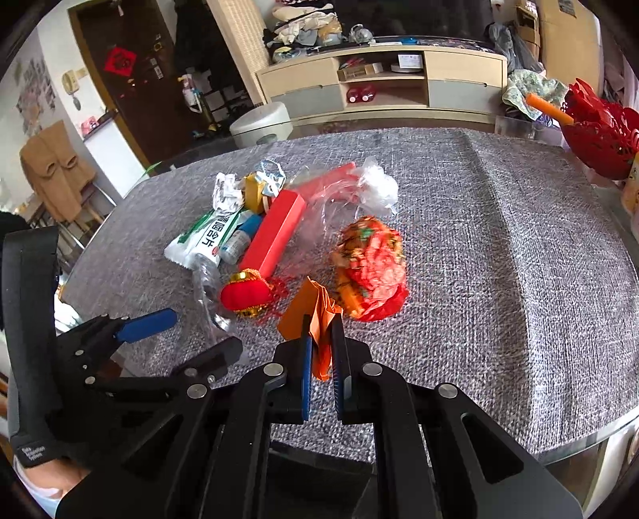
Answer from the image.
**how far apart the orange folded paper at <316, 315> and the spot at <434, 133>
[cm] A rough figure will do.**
approximately 33 centimetres

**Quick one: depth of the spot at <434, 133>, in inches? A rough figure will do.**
approximately 12 inches

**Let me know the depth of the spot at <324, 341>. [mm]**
approximately 114 millimetres

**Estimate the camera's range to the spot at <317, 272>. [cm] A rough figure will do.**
approximately 20 centimetres

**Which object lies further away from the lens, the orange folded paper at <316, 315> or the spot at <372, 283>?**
the spot at <372, 283>

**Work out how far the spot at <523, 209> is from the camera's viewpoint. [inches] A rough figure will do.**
approximately 7 inches

